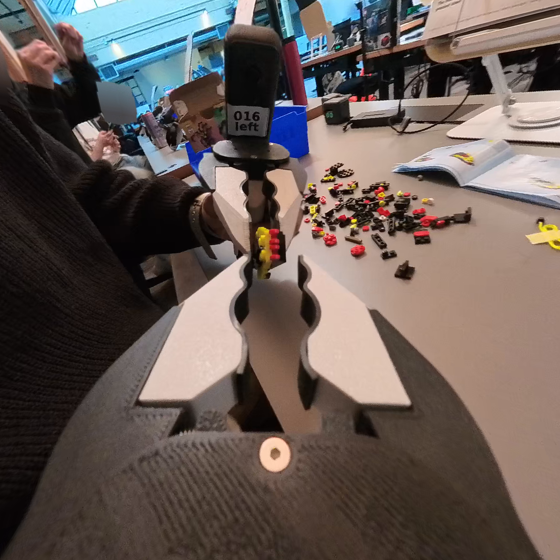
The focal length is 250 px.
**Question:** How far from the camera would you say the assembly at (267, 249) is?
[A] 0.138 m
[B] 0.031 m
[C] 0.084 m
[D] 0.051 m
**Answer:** A

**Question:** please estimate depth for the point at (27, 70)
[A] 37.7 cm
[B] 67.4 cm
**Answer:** B

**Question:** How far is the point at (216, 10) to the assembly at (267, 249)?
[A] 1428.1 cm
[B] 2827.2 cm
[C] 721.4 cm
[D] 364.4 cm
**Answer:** C

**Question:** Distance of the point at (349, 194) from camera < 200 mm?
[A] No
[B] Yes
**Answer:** A

